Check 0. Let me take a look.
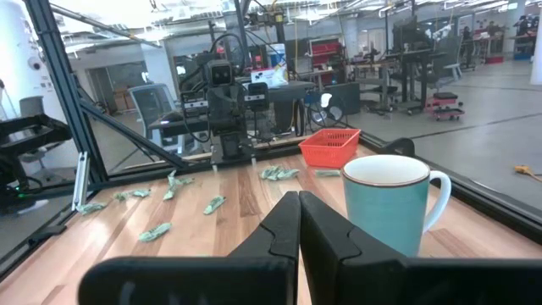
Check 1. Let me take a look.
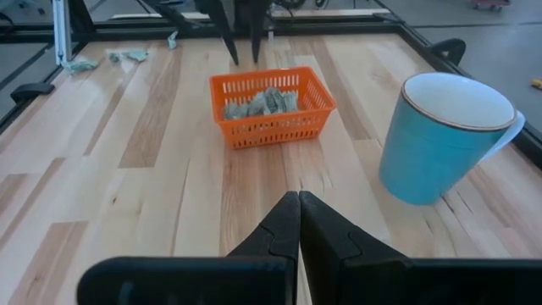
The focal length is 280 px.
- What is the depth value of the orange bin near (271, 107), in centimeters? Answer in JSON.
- {"result_cm": 39.1}
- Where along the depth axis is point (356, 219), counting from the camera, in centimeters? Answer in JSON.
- {"result_cm": 29.2}
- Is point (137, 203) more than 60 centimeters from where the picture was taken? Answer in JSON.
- {"result": false}
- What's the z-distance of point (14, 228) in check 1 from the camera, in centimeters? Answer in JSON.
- {"result_cm": 28.2}
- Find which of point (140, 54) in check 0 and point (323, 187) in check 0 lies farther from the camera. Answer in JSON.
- {"result": "point (140, 54) in check 0"}
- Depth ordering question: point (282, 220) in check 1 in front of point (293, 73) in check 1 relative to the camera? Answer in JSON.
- {"result": true}
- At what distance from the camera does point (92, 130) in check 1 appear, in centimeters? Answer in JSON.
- {"result_cm": 39.3}
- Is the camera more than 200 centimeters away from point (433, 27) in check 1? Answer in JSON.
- {"result": true}
